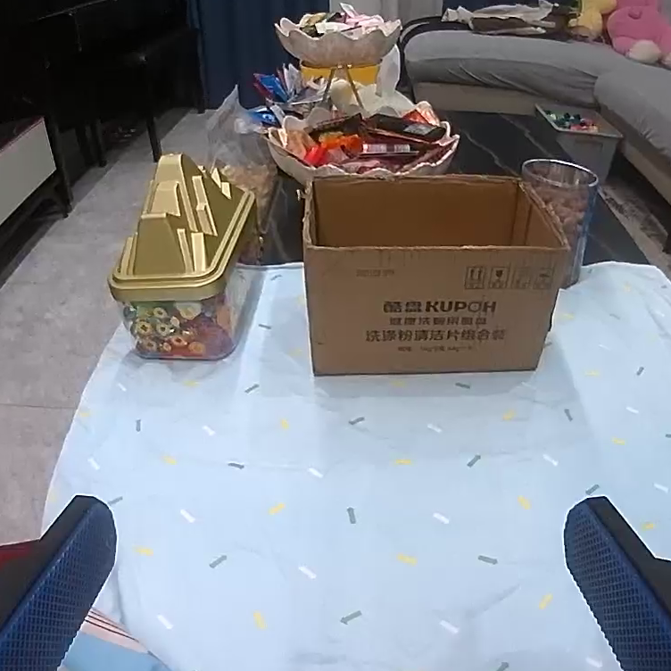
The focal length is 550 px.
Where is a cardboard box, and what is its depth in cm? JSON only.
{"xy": [423, 272], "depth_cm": 46.5}
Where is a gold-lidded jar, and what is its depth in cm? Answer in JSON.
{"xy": [185, 292], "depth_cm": 51.3}
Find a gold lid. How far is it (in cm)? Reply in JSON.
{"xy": [194, 219], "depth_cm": 53.7}
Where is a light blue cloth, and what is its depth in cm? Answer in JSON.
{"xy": [343, 558], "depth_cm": 40.1}
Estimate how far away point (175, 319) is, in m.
0.54
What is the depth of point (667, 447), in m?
0.46
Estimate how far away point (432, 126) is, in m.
0.78
